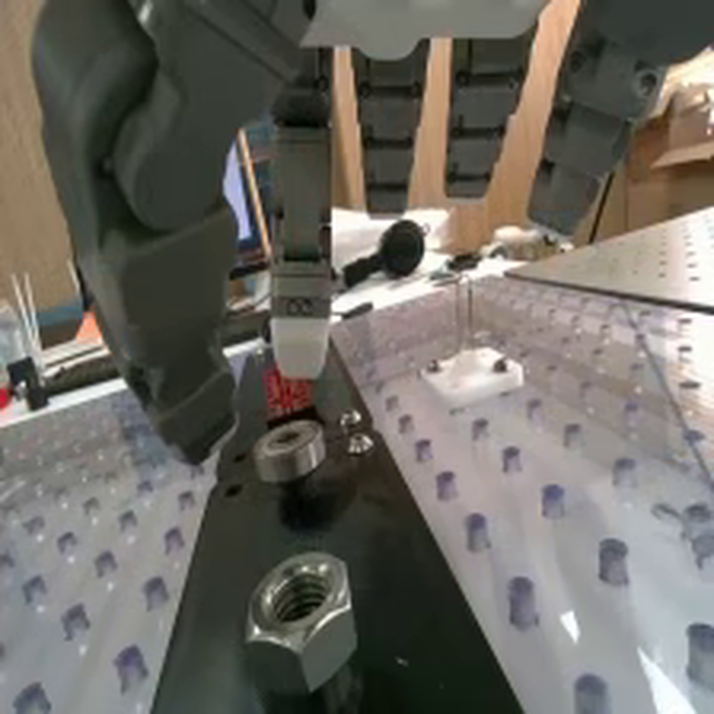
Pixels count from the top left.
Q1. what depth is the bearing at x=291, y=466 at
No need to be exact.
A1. Around 14 centimetres.

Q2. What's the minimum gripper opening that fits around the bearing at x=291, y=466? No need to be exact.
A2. Around 2 centimetres.

